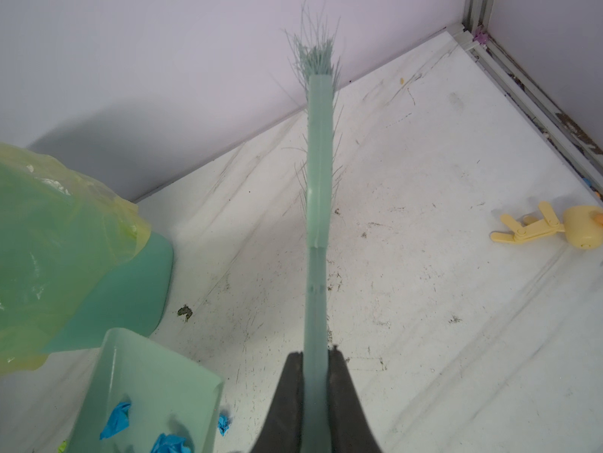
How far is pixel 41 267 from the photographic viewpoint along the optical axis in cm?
28.8

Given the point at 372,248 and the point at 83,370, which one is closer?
the point at 372,248

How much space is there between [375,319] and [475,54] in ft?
1.438

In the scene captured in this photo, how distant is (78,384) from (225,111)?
21.26 inches

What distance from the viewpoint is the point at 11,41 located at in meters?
0.342

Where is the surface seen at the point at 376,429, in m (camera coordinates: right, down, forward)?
(0.086, 0.213, 0.288)

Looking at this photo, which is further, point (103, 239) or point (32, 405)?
point (32, 405)

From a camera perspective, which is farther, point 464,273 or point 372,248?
point 372,248

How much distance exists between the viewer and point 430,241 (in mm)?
327

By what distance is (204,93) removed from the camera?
0.455 metres

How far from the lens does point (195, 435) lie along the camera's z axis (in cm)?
16.4

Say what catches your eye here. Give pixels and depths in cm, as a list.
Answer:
- green brush [317,196]: 9.6 cm

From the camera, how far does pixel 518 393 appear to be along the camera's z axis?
0.251 metres

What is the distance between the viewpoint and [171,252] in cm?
49.1

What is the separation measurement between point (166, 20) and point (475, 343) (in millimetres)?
553

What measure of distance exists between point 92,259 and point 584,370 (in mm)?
555

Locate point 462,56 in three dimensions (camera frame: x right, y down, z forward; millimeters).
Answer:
(264, -259, 394)

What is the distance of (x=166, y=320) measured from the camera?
45.5 cm
